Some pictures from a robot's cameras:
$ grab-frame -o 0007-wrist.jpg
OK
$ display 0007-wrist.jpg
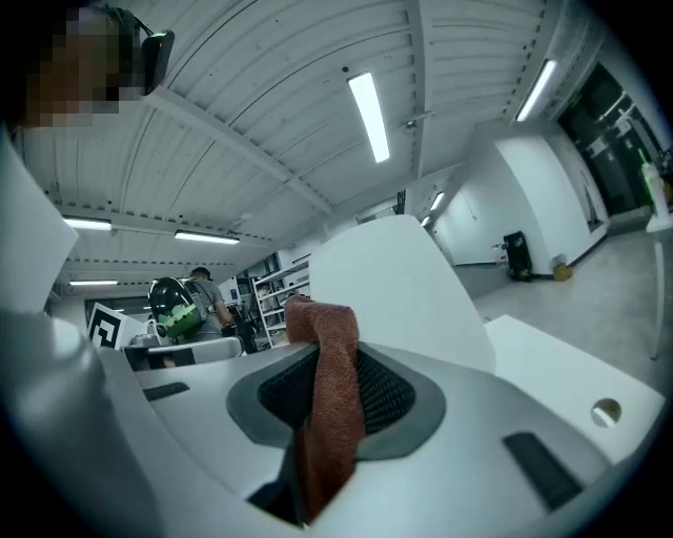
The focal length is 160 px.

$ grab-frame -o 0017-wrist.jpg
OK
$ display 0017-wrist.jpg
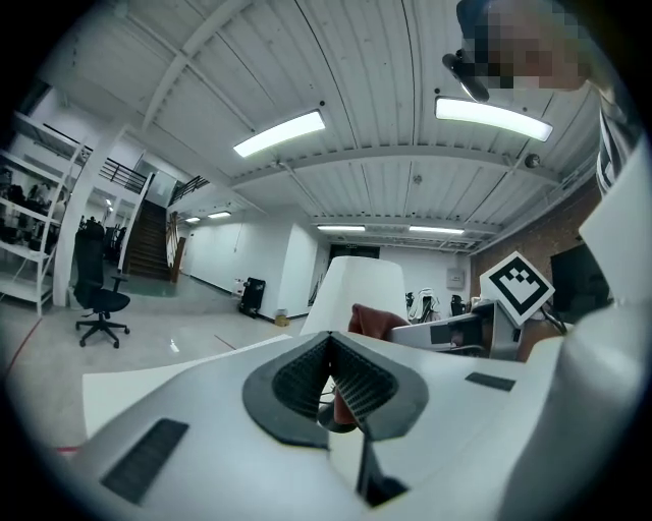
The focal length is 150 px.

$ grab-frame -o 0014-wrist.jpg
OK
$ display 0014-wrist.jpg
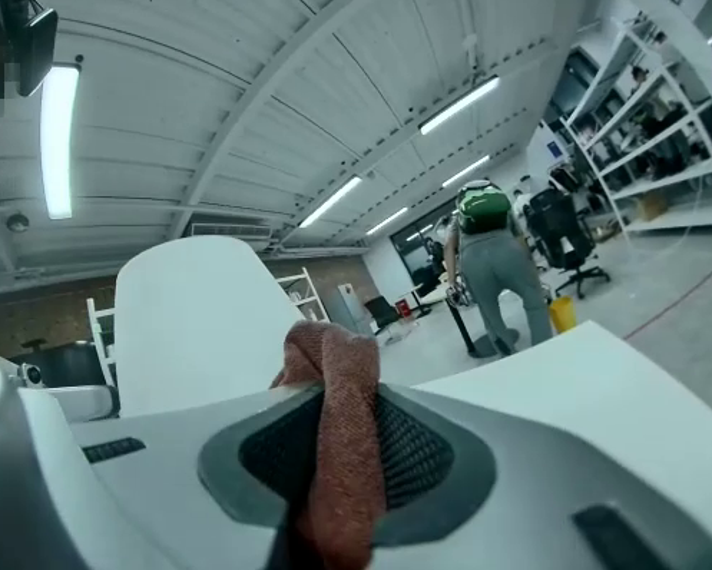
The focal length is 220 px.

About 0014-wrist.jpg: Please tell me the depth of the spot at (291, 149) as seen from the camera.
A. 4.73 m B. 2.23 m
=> B
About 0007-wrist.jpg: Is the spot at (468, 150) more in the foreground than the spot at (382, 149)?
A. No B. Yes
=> A
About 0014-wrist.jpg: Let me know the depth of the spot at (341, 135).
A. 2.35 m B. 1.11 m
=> A
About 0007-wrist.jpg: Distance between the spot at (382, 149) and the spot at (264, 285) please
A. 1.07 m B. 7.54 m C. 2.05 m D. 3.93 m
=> D
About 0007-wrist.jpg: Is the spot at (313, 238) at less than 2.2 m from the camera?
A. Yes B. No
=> B
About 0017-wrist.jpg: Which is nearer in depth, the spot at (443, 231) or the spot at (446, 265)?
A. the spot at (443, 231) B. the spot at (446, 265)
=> A
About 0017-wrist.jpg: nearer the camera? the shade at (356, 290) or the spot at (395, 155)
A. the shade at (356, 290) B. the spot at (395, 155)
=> A
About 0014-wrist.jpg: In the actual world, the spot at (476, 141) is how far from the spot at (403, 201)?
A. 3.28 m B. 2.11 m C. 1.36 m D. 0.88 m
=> B
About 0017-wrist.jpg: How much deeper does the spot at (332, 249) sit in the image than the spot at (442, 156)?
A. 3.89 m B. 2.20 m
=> A
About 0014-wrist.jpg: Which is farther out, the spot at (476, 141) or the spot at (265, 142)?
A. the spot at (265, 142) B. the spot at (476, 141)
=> B
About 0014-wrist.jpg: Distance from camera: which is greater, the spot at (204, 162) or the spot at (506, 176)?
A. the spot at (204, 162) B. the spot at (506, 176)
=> B
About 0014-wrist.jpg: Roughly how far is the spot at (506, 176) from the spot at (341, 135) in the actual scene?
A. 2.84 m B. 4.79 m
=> B
